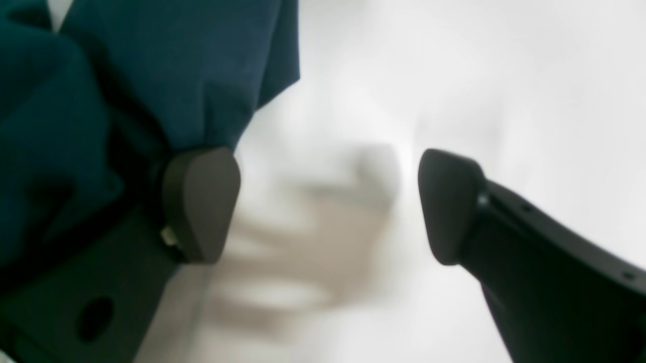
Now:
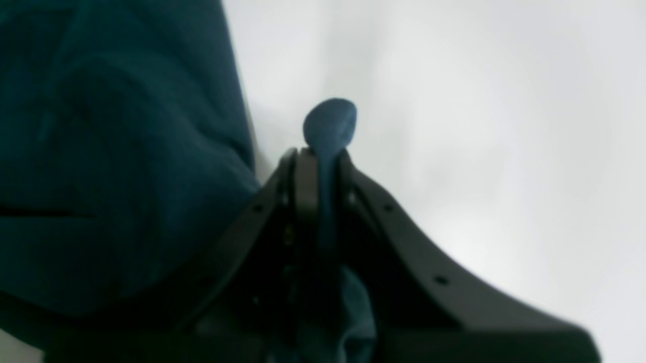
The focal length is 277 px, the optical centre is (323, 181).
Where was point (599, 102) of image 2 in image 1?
out of view
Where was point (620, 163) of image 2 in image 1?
out of view
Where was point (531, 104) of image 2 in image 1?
out of view
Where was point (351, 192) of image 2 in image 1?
on the gripper
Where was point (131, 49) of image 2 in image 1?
out of view
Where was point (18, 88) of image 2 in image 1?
out of view
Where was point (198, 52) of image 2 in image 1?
out of view
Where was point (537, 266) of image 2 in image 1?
[464, 70]
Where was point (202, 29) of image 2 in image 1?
out of view
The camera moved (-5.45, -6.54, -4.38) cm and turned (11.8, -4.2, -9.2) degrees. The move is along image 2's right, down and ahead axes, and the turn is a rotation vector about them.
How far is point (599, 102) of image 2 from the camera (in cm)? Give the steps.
In image 1: out of view, so can't triangulate
Depth ≈ 17.7 cm
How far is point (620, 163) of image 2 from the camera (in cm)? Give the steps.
In image 1: out of view, so can't triangulate
Depth ≈ 17.4 cm
